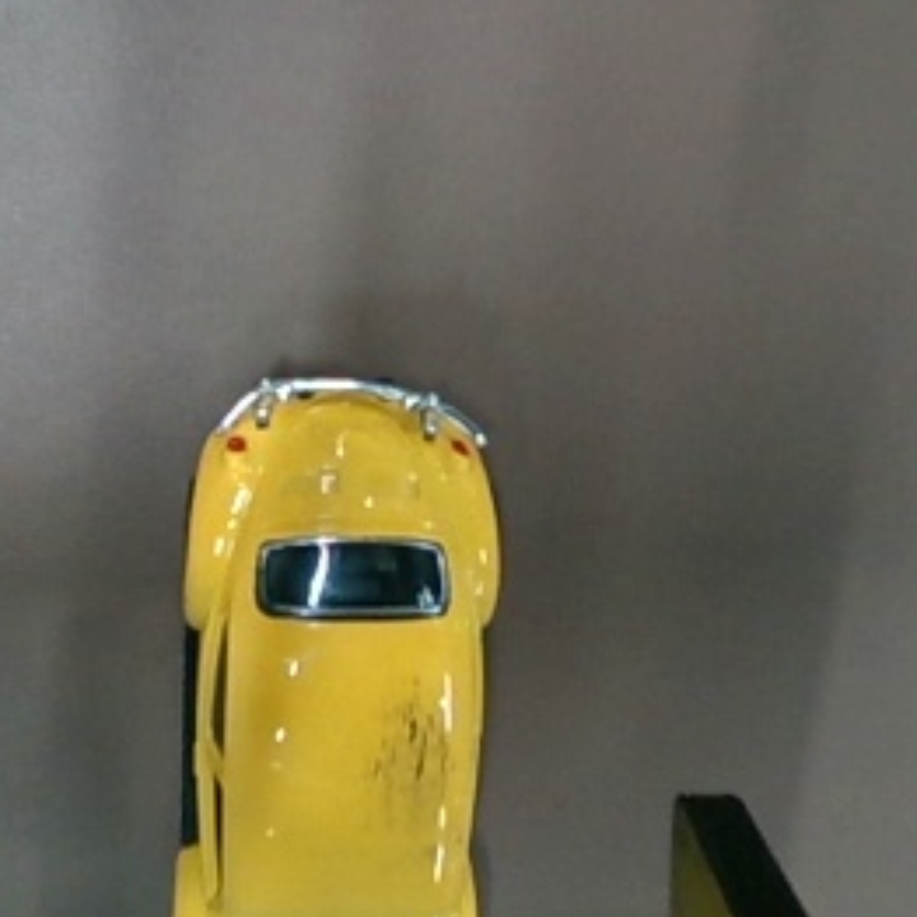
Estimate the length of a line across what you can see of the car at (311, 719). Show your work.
True size ≈ 3.9 cm
Edge pixels: (186, 716), (480, 725)
Apparent size = √((480 - 186)² + (725 - 716)²) = 294 px
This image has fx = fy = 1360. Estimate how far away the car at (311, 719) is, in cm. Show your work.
Depth = focal length × true size / apparent size = 1360 × 3.9 / 294 = 18.0 cm
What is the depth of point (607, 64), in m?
0.196
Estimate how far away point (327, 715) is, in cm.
17.5
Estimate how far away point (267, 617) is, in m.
0.174
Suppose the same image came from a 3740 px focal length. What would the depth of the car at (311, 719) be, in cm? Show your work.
Depth = focal length × true size / apparent size = 3740 × 3.9 / 294 = 49.6 cm
